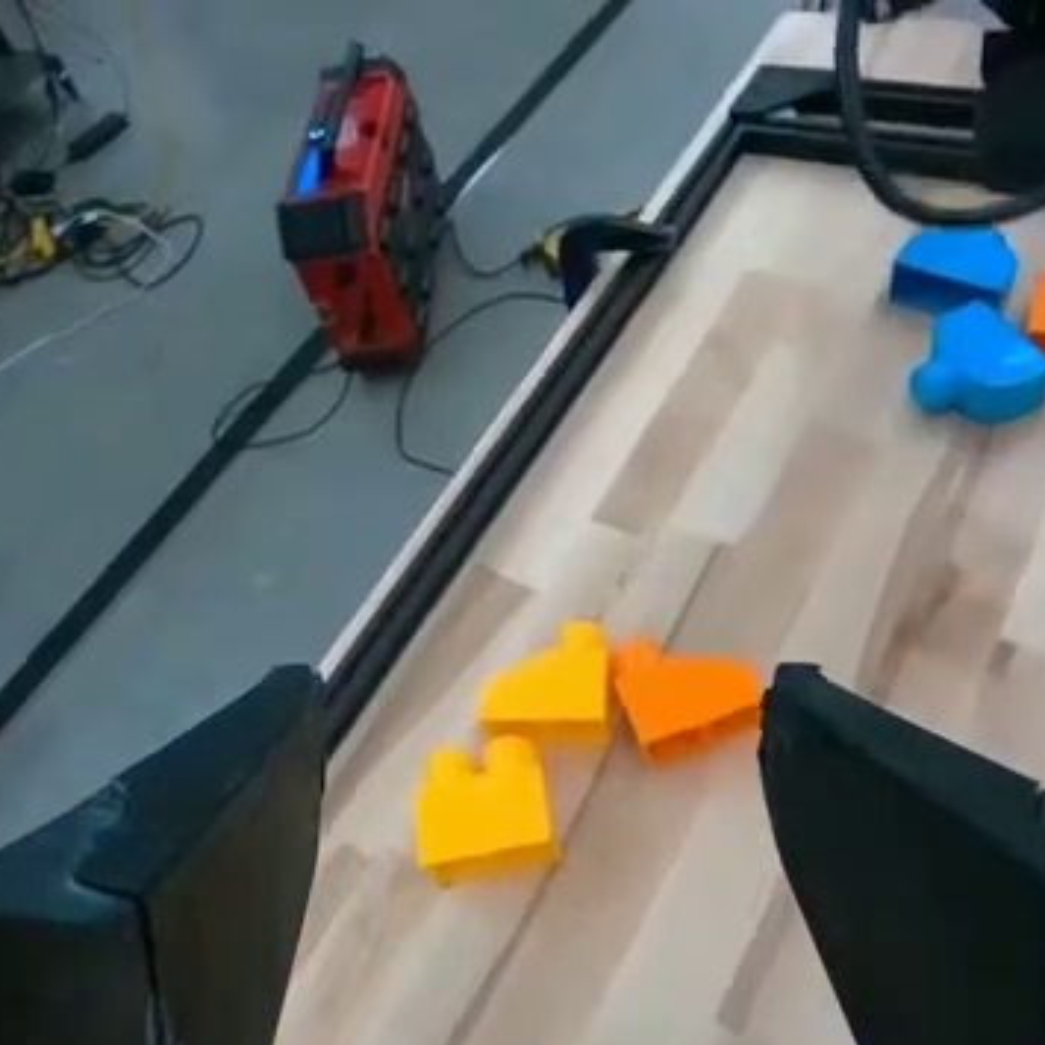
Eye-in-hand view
If a divider were set up midway between the small yellow block at [487, 819] and the blue block at [984, 378], which compartment would the blue block at [984, 378] end up in, from the camera's view: right or left?
(A) left
(B) right
B
Which way, left or right in the image, would the small yellow block at [487, 819] be shoved if the blue block at [984, 378] were pushed straight into it?
(A) right
(B) left
B
